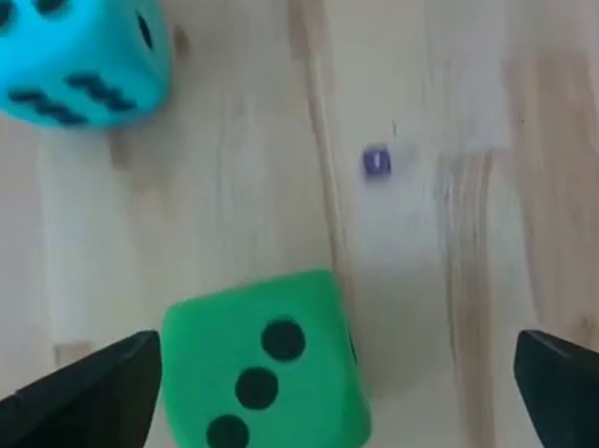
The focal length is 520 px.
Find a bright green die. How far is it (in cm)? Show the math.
Position in the image: (266, 405)
Edge pixels: (167, 407), (355, 360)
Apparent span = √((355 - 167)² + (407 - 360)²) = 194 px
Actual span ≈ 7.5 cm
Depth = focal length · actual span / apparent span = 520 · 7.5 / 194 = 20.1 cm
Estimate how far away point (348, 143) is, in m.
0.28
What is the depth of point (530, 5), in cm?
27.0
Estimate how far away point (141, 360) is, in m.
0.10
